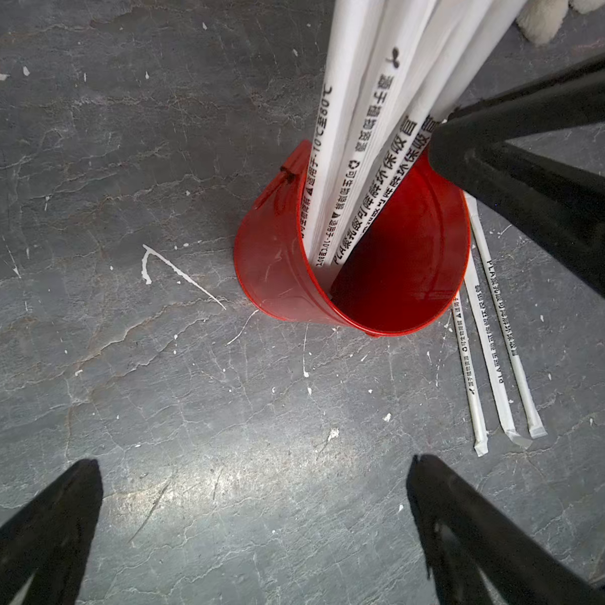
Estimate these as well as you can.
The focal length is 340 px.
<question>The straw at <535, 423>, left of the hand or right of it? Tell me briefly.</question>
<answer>The straw at <535, 423>? right.</answer>
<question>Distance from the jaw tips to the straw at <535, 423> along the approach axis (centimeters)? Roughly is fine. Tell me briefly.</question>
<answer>Approx. 18 cm.</answer>
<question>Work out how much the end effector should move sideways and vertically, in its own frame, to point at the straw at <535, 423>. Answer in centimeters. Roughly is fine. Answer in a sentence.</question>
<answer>The gripper should go 28 cm to the right and 18 cm down.</answer>
